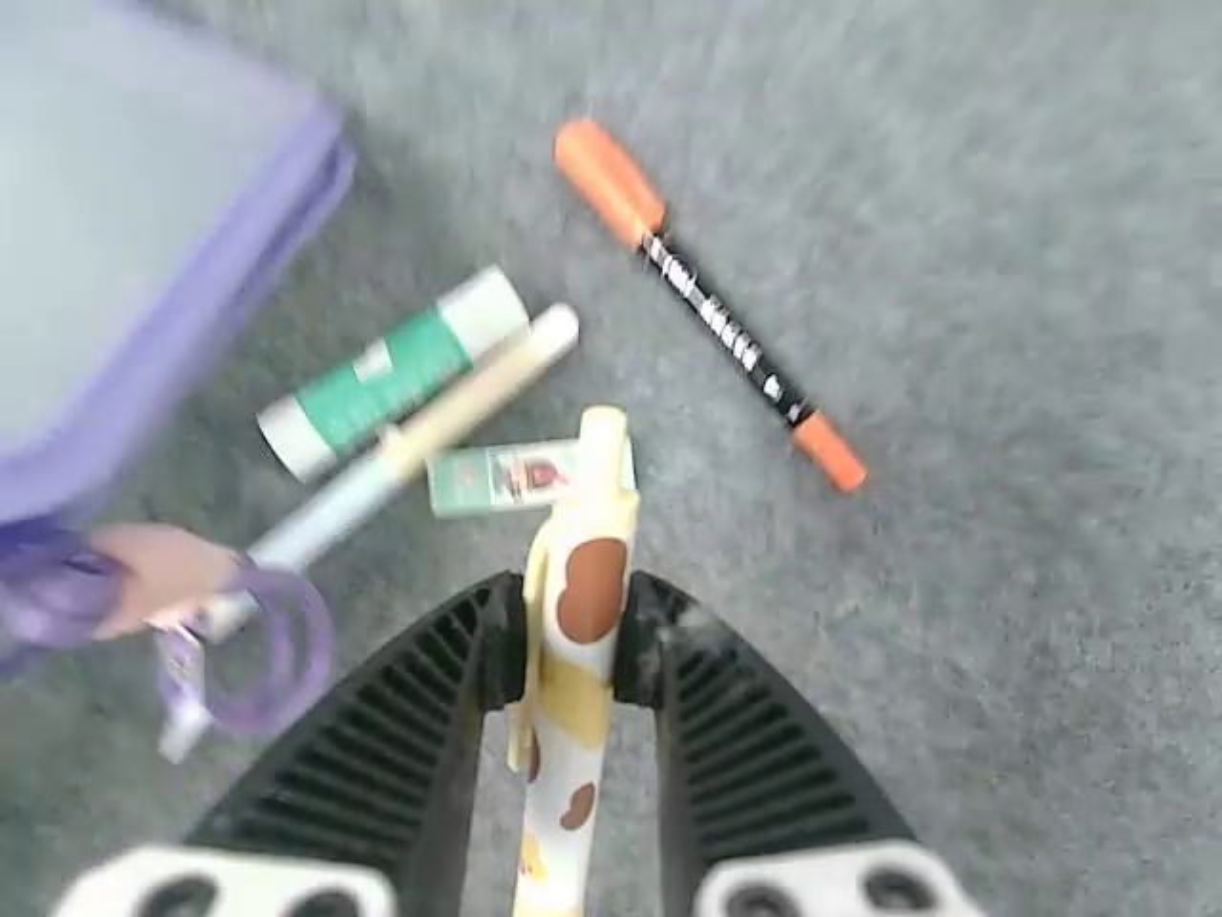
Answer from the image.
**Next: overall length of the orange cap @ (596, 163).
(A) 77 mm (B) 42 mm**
B

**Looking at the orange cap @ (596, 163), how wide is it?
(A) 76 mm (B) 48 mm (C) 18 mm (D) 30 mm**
C

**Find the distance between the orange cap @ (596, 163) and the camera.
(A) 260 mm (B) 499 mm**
A

